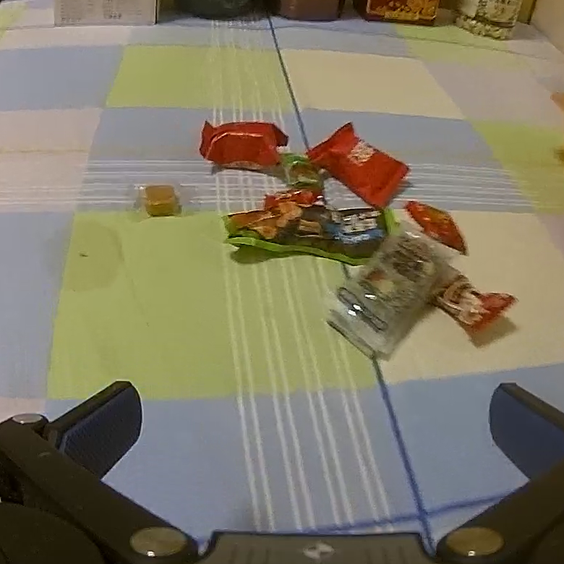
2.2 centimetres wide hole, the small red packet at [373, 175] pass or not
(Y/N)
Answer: N
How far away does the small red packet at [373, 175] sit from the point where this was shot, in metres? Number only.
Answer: 0.392
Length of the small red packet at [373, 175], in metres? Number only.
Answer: 0.065
